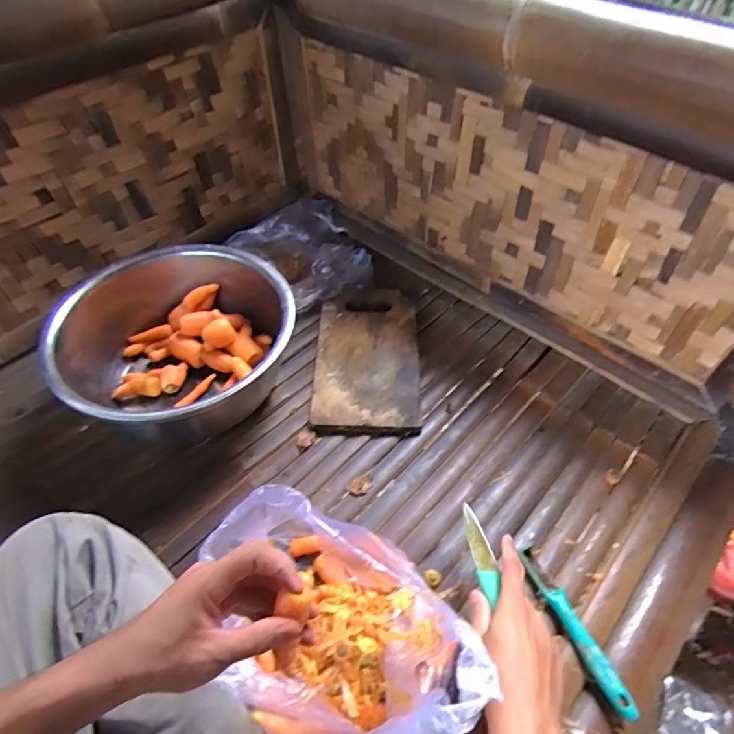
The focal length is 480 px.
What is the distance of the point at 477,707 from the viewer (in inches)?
11.43

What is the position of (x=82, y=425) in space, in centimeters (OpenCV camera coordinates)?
(-39.8, 8.2, 67.6)

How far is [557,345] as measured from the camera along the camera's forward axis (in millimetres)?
763

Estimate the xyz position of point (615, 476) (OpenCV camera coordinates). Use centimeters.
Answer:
(32.0, 14.1, 62.3)

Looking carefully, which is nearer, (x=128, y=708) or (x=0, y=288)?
(x=128, y=708)

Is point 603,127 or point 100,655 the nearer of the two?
point 100,655

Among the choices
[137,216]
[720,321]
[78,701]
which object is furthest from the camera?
[137,216]

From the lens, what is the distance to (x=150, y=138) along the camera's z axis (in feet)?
2.396

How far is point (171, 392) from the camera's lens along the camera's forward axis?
693mm

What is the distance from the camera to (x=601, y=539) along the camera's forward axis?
0.572m

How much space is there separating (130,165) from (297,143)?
0.319 meters

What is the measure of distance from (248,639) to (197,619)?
0.036 m

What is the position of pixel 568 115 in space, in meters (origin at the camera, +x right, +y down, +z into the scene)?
(0.240, -0.299, 0.576)

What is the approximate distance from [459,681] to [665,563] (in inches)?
15.16

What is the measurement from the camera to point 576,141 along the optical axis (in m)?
0.590

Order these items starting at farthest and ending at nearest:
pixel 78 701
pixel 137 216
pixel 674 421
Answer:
pixel 137 216 → pixel 674 421 → pixel 78 701

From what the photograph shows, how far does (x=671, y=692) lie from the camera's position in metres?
0.978

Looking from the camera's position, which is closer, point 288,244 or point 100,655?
point 100,655

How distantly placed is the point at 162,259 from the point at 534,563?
0.657 metres

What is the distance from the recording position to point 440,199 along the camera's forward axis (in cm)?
78.6

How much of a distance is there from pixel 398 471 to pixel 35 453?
48.6 cm

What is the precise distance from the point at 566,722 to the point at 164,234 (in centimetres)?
86.3

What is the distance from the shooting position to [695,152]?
0.514 m
